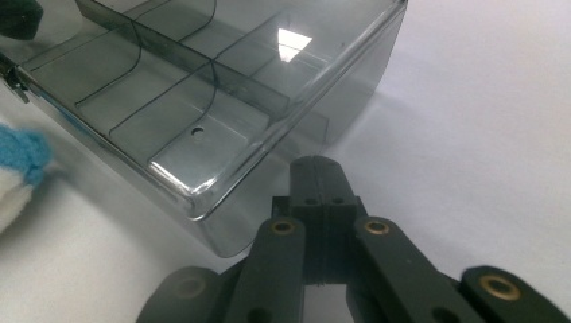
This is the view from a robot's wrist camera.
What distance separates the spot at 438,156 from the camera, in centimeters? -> 13.4 cm
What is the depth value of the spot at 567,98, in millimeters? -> 155 mm
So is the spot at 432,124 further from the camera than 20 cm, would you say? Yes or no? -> No
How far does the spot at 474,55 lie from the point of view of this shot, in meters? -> 0.177 m
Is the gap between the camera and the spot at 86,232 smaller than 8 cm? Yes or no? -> No
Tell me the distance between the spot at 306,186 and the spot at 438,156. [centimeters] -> 8.4 cm
